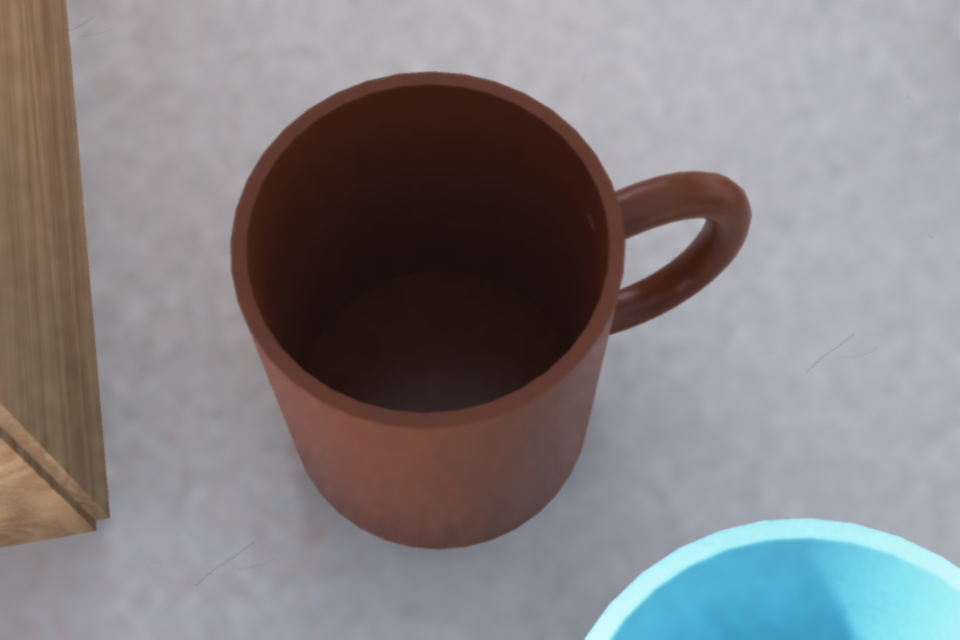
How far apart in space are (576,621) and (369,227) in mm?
105

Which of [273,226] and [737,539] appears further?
[273,226]

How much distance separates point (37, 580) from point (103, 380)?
0.05m

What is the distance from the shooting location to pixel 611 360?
1.173ft

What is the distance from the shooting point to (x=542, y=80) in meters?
0.39

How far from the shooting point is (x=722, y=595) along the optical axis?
246mm

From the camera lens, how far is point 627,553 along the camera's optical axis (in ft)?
1.11

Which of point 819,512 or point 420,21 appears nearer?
point 819,512

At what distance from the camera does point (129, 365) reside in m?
0.36

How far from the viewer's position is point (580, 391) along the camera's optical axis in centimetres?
27.8

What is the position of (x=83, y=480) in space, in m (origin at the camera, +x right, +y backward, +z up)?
(-0.090, -0.320, -0.037)

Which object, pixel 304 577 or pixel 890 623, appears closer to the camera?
pixel 890 623

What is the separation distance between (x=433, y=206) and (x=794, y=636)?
12.8cm

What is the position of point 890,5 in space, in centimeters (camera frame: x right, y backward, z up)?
(11.6, -39.9, 8.9)

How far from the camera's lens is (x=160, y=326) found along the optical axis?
36.1 cm

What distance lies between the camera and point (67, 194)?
13.99 inches

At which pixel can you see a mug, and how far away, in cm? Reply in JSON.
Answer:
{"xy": [451, 295], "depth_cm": 36.0}

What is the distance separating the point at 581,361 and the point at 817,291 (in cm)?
12.9
